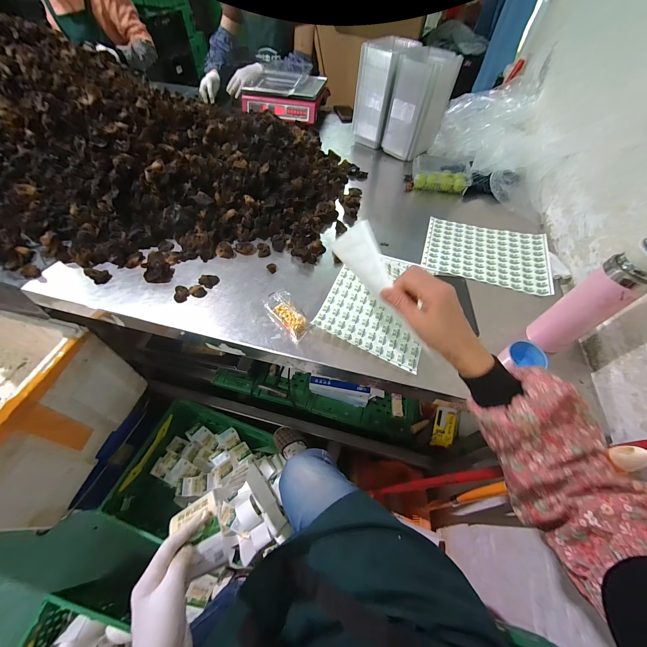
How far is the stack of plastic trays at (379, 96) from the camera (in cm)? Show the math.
Edges: (398, 37), (355, 141)
Real size ≈ 38.7 cm
Apparent size = √((398 - 355)² + (141 - 37)²) = 113 px
Focal length ≈ 280 px
Distance = focal length · real size / apparent size = 280 · 38.7 / 113 = 95.9 cm
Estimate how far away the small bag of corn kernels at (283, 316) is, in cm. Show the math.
Edges: (271, 294), (301, 337)
Real size ≈ 10.5 cm
Apparent size = √((301 - 271)² + (337 - 294)²) = 52 px
Distance = focal length · real size / apparent size = 280 · 10.5 / 52 = 56.5 cm
